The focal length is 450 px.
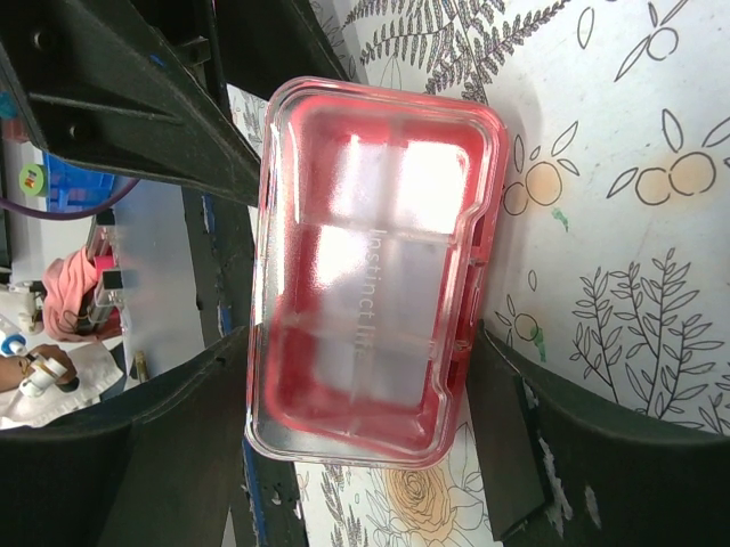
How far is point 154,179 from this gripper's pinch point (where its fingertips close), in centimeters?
9.1

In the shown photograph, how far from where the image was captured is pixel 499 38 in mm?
137

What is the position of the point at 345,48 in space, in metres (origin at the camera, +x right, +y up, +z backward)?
(-0.009, 0.103, -0.199)

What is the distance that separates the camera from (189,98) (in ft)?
0.429

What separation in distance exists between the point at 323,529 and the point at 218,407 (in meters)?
0.180

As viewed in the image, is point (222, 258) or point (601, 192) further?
point (222, 258)

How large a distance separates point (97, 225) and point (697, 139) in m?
0.810

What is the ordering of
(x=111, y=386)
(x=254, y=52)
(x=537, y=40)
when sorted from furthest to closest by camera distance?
(x=111, y=386) → (x=254, y=52) → (x=537, y=40)

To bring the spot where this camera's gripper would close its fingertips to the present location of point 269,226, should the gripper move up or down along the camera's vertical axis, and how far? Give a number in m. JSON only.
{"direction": "up", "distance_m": 0.033}

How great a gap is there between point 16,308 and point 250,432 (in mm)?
1012

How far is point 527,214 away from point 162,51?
11.6cm

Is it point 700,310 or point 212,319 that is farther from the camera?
point 212,319

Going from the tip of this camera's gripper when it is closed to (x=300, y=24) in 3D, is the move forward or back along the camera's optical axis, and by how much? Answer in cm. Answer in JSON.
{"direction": "forward", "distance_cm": 2.0}

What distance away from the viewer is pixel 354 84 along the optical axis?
0.118 meters

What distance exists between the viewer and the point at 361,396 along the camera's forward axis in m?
0.132

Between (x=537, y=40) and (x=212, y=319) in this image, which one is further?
(x=212, y=319)

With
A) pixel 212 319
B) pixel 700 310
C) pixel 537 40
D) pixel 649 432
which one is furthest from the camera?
pixel 212 319

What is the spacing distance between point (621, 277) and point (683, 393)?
0.100 feet

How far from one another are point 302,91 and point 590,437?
0.100m

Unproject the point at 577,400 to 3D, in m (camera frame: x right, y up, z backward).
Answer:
(0.041, -0.023, -0.085)

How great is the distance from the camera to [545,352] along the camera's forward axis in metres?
0.131

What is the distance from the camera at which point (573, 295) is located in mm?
124

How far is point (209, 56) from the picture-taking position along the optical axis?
7.82 inches

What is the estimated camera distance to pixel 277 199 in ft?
0.392

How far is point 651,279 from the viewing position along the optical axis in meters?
0.108

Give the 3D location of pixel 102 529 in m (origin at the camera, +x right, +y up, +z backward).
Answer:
(-0.036, -0.034, -0.060)

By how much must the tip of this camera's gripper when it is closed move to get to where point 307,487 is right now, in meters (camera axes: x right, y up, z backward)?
(-0.032, -0.100, -0.105)
